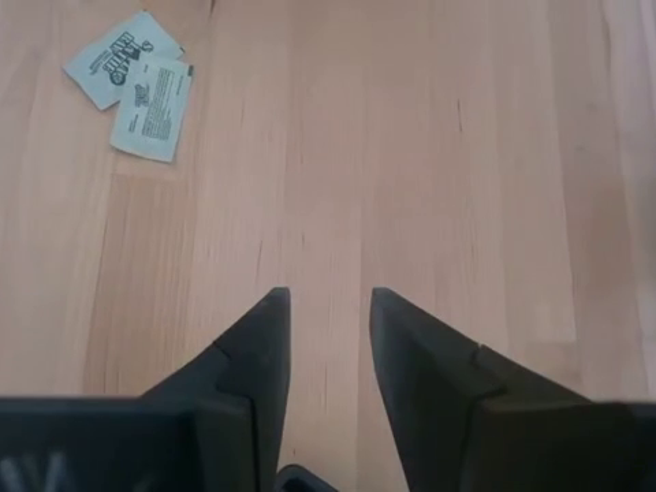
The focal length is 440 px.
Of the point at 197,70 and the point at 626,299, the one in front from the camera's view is the point at 197,70.
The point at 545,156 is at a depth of 31 cm.
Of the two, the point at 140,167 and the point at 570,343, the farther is the point at 570,343.
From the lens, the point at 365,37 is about 29 cm away.
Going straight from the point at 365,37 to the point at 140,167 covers 17 cm.
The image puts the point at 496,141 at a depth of 30 cm.
